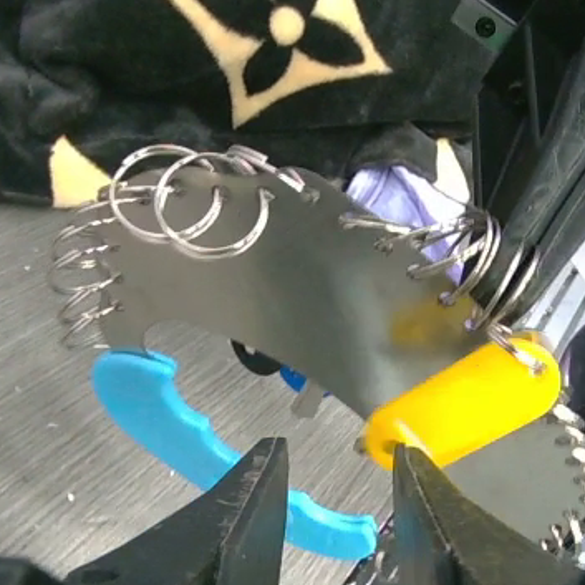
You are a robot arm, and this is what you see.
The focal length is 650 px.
Q: Reading the objects left to right like words in a sentence, does the sky-blue fob come after or before the yellow-tagged key seen at [463, 403]?
A: Before
Q: Supposing the image were spun a quarter turn twice, would the yellow-tagged key seen at [463, 403] lie to the left or right of the sky-blue fob?
A: Left
